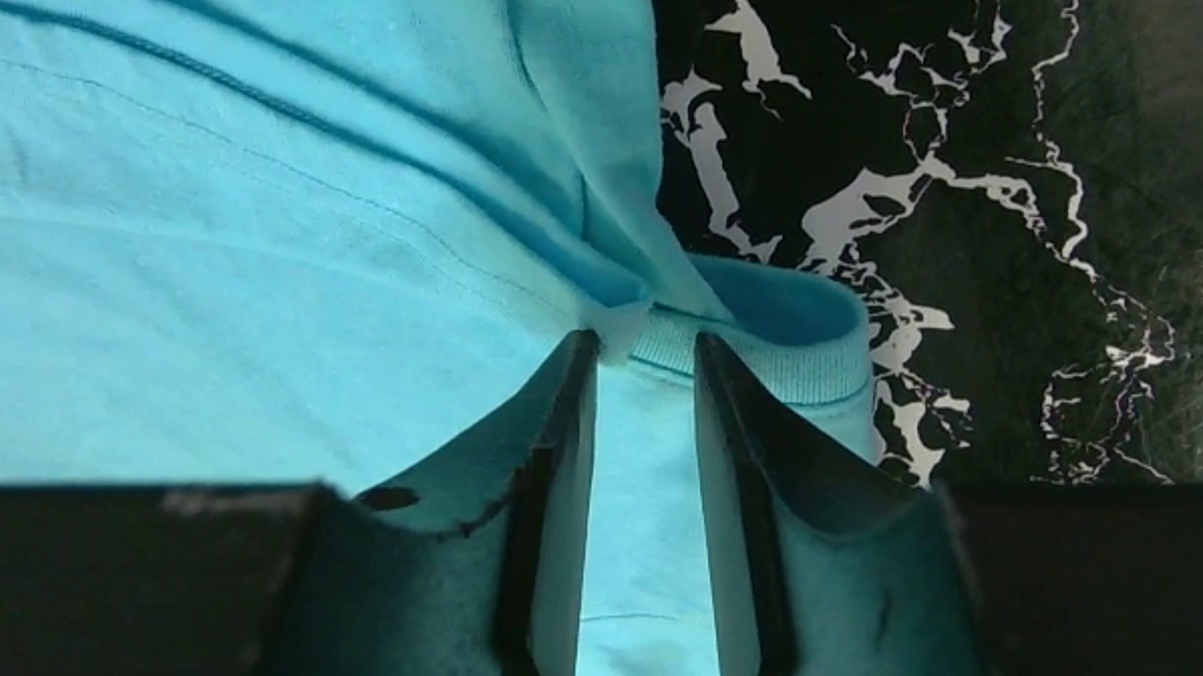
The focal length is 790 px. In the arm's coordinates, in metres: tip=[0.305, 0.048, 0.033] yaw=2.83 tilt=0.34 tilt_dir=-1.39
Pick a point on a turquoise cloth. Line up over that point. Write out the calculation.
Turquoise cloth: at (332, 141)
Spot straight below the gripper: (650, 320)
Offset right in the image ≈ -0.062 m
Offset up in the image ≈ 0.034 m
Image right, in the arm's axes = (cos(yaw), sin(yaw)) = (cos(2.83), sin(2.83)) = (-0.952, 0.307)
Image up, in the arm's axes = (-sin(yaw), cos(yaw)) = (-0.307, -0.952)
Move = offset right × image right + offset up × image up = -0.062 × (-0.952, 0.307) + 0.034 × (-0.307, -0.952) = (0.049, -0.051) m
New position = tip + move = (0.305, 0.048) + (0.049, -0.051) = (0.354, -0.003) m
Length of the move = √(0.049² + (-0.051)²) = 0.071 m
Lined up to begin with (within 0.02 m)? 0.071 ≥ 0.02, so no
